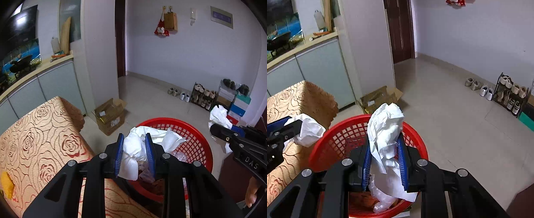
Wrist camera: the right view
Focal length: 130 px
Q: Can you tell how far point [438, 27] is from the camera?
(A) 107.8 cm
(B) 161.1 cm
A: (B) 161.1 cm
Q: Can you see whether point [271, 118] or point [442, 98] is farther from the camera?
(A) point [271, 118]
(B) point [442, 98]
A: (B) point [442, 98]
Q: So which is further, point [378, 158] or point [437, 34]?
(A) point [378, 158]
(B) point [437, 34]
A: (B) point [437, 34]
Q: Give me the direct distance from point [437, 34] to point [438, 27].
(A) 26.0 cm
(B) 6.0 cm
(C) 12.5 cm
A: (C) 12.5 cm
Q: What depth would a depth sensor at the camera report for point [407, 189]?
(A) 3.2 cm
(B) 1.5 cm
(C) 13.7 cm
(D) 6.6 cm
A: (D) 6.6 cm
